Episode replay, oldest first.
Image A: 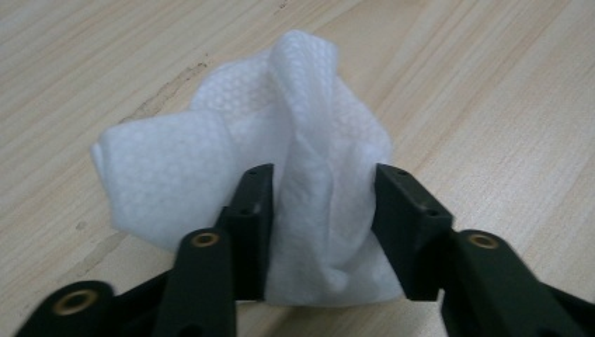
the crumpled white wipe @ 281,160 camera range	0.096 m
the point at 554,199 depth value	0.115 m
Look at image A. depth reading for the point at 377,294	0.090 m
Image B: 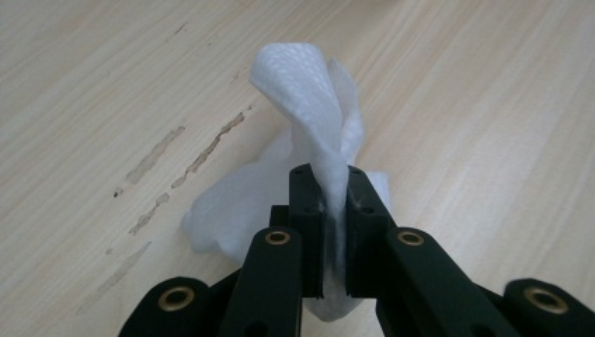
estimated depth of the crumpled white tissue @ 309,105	0.097 m
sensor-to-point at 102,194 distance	0.177 m
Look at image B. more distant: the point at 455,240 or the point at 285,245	the point at 455,240
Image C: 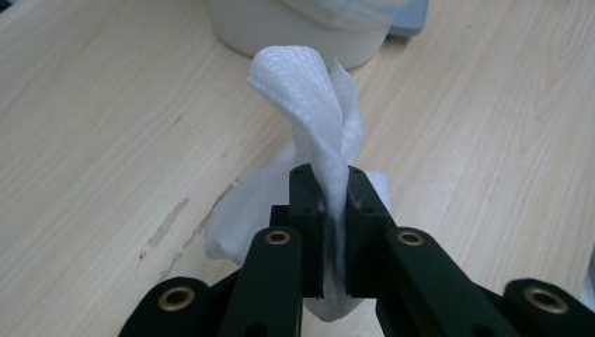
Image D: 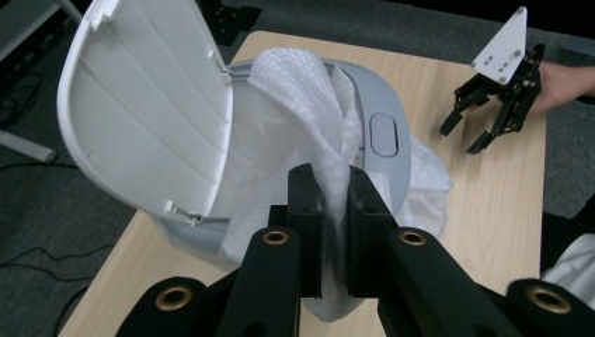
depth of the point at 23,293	1.167 m
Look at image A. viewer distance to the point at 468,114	0.127 m
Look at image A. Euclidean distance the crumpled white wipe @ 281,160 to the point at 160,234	0.041 m
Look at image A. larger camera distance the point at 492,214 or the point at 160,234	the point at 492,214
